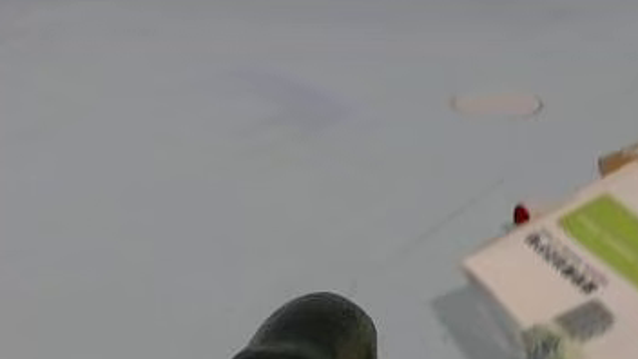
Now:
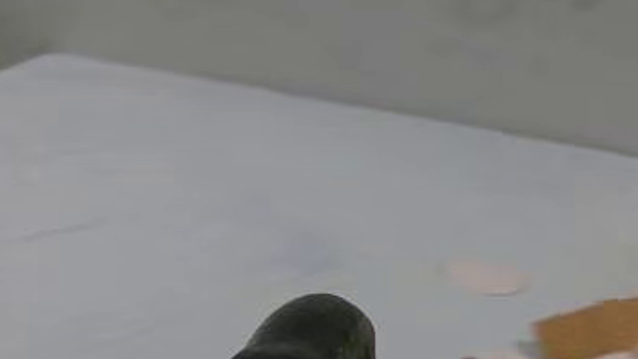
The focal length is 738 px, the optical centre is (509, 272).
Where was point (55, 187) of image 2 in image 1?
[33, 90]
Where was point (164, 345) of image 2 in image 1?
[163, 215]
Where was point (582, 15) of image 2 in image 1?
out of view
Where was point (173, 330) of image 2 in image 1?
[171, 200]
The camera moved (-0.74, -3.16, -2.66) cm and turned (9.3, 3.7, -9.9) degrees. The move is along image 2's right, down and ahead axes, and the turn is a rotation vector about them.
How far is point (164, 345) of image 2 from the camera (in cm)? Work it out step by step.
In image 1: (163, 215)
Lens distortion: small
Without the rotation = (163, 215) rotated by (-9.3, -3.7, 9.9) degrees = (111, 270)
Disparity in y = 270 - 345 = -75 px
Pixels from centre = 270 - 272 = -2 px
Depth = (focal length * move down - pixels from centre * move ahead) / disparity = (738 * (-3.16) - (-2) * (-2.66)) / (-75) = (-2332.08 - 5.32) / (-75) = -2337.4 / (-75) = 31.2 cm
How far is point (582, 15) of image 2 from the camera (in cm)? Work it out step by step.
In image 1: out of view, so can't triangulate
Depth by eye ~ 86.6 cm
